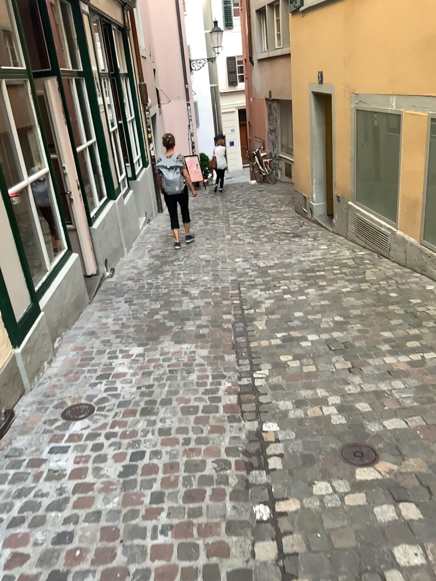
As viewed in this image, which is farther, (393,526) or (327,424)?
(327,424)

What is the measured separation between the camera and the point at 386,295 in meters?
4.38

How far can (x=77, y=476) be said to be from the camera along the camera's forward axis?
7.40 ft

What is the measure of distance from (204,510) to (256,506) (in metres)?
0.22

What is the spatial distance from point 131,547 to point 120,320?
257cm

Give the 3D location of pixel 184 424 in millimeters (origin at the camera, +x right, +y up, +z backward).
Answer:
(-180, -765, -2646)

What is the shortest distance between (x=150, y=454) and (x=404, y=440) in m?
1.24

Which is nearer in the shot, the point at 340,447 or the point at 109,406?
the point at 340,447

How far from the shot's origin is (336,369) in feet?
10.3

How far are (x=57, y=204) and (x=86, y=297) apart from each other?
1.00m

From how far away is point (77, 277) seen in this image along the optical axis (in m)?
4.56

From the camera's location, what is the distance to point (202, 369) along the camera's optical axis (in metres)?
3.29

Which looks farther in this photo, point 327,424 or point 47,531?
point 327,424

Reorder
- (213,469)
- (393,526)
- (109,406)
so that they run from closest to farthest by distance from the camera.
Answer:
(393,526)
(213,469)
(109,406)

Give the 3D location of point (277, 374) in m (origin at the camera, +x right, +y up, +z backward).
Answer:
(0.39, -0.59, -3.15)

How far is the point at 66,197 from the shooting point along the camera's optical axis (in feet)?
15.0

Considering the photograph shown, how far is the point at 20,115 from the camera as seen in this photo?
3.67 metres

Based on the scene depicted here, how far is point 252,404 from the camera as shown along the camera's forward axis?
2.82 metres

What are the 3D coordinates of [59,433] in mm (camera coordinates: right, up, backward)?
(-846, -800, -2598)

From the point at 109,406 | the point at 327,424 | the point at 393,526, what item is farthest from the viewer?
the point at 109,406

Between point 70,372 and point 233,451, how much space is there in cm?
144

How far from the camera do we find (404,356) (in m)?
3.20

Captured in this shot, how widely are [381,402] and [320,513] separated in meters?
0.93
